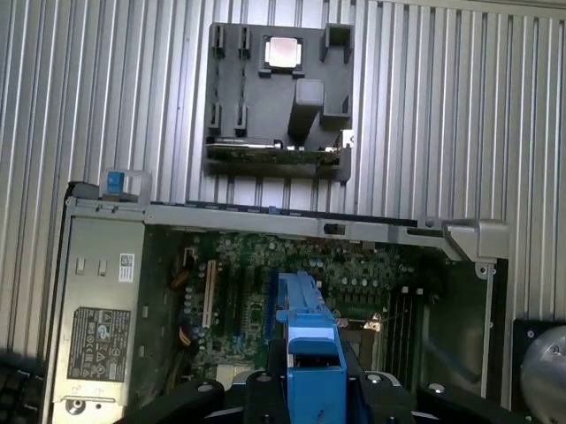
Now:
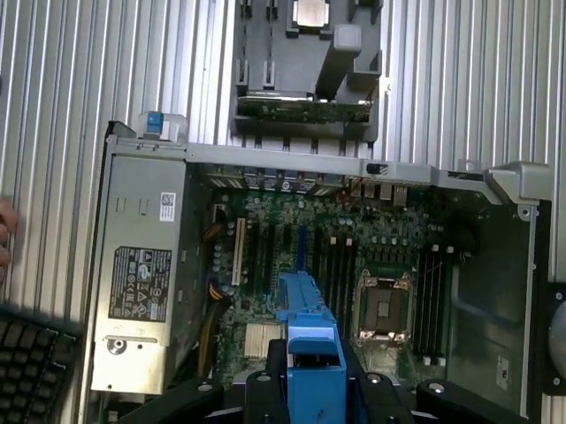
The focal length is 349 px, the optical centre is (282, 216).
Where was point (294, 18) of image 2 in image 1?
[266, 59]
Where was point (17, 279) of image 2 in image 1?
out of view
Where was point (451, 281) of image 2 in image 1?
[422, 321]
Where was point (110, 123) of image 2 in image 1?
[71, 183]
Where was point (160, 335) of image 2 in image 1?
[118, 394]
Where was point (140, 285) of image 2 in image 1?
[99, 346]
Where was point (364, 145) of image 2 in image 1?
[337, 184]
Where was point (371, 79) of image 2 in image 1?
[342, 120]
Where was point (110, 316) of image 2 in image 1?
[68, 377]
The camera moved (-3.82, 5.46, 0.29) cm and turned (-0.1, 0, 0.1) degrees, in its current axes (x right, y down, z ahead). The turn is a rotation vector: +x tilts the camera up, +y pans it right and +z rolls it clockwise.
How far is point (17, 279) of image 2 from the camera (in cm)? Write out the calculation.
Match in image 1: out of view, so can't triangulate
Depth ≈ 46.5 cm
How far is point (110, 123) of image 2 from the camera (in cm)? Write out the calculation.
Match in image 1: (71, 183)
Lens distortion: small
Corrected for the turn = (71, 183) rotated by (0.1, 0, -0.1) degrees = (71, 183)
Disparity in y = 183 - 123 = 60 px
Pixels from centre = 183 - 216 = -33 px
Depth = (focal length × move down - pixels from centre × move ahead) / disparity = (349 × 5.46 - (-33) × 0.29) / 60 = (1905.54 - (-9.57)) / 60 = 1915.11 / 60 = 31.9 cm
